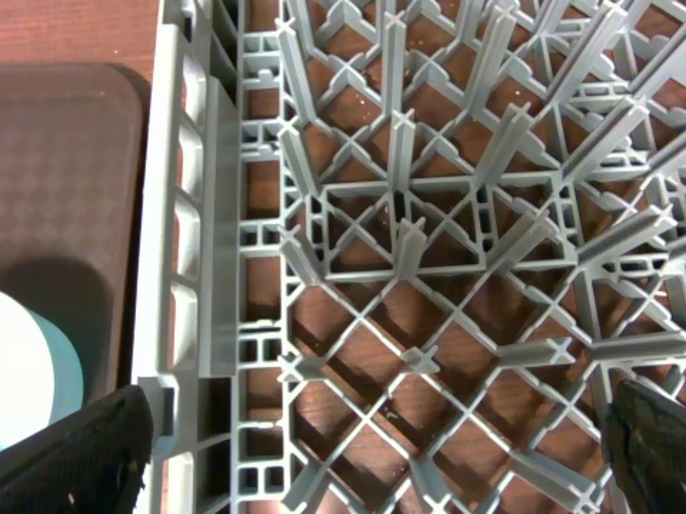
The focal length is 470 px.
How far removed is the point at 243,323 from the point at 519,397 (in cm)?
16.2

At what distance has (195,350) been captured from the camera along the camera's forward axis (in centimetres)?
21.6

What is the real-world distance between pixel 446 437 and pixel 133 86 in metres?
0.301

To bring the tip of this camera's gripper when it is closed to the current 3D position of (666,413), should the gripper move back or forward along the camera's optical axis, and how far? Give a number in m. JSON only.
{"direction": "back", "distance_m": 0.019}

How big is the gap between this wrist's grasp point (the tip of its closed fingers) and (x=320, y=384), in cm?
17.7

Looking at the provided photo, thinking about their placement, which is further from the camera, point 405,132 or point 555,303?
point 555,303

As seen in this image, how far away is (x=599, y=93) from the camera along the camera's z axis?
11.45 inches

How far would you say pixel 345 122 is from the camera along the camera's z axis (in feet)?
1.004

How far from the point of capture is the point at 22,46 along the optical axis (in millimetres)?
342

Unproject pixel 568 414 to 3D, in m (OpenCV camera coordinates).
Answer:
(0.124, 0.087, 0.247)

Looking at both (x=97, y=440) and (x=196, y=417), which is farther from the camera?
(x=196, y=417)

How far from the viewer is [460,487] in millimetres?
250

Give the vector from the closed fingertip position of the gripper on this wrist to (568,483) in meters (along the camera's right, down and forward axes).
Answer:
(0.080, 0.052, 0.076)

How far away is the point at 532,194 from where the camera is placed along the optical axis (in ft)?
0.925

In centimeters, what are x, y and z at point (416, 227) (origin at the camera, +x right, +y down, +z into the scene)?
(3.1, -1.2, 19.1)

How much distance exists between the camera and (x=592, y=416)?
25.1 cm

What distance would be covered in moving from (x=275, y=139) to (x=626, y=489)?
0.268 m

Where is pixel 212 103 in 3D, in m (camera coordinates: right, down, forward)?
(-0.070, -0.083, 0.255)

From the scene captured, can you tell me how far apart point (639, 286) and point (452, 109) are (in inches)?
6.25

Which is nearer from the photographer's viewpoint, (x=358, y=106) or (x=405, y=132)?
(x=405, y=132)

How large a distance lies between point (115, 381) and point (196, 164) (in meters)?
0.137

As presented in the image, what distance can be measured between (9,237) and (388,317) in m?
0.244

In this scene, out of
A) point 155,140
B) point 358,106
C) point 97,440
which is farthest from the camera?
point 358,106

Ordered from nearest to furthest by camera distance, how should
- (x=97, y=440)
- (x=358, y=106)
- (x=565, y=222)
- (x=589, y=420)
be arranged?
(x=97, y=440) < (x=589, y=420) < (x=565, y=222) < (x=358, y=106)

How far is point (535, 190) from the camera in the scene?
282mm

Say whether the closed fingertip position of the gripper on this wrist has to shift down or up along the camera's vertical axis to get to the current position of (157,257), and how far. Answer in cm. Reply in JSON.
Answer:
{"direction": "up", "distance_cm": 3.4}

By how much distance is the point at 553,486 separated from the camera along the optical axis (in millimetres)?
181
